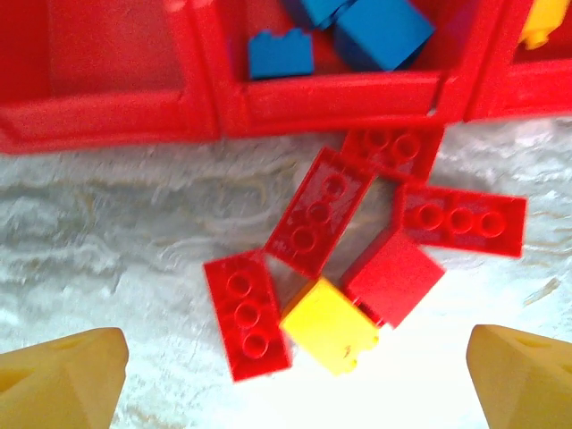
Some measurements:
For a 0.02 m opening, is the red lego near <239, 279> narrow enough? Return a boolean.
False

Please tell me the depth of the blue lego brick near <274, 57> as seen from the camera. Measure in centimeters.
Looks like 17.3 cm.

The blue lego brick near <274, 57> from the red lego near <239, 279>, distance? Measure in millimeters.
Best guess: 114 mm.

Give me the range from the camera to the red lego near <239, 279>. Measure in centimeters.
Its depth is about 18.4 cm.

